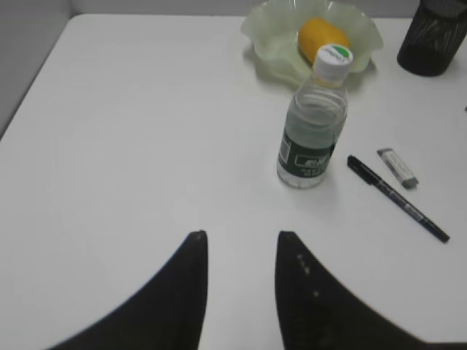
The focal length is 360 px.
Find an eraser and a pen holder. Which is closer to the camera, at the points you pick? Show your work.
Eraser: pixel (398, 166), depth ≈ 42.1 cm
Pen holder: pixel (434, 40), depth ≈ 51.0 cm
Depths: 42.1 < 51.0
Closer to the camera: eraser
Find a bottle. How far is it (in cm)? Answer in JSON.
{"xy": [313, 124], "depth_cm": 33.1}
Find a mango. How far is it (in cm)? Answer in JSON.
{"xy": [320, 35], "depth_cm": 53.2}
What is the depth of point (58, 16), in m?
0.602
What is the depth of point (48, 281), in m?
0.338
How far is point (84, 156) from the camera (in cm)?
43.6
